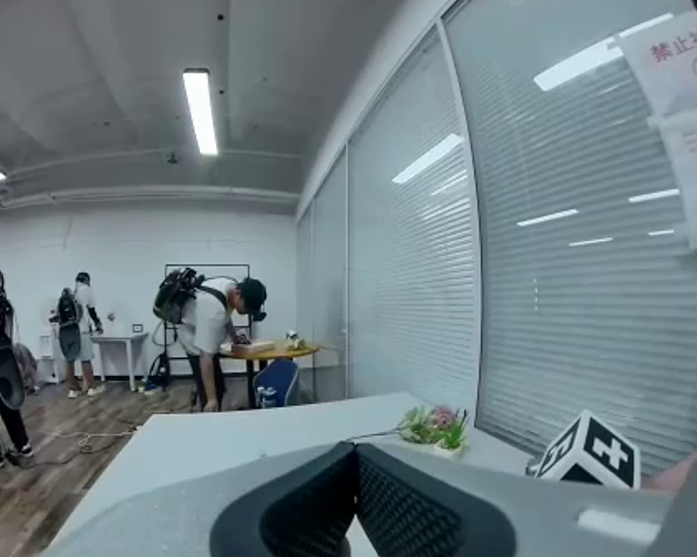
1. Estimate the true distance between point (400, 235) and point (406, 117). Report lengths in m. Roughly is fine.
0.59 meters
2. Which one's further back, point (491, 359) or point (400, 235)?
point (400, 235)
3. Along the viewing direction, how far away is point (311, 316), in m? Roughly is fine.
2.77 meters
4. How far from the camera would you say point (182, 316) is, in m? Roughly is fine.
1.60 meters
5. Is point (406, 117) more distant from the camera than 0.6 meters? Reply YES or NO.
YES
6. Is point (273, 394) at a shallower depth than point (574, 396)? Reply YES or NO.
NO
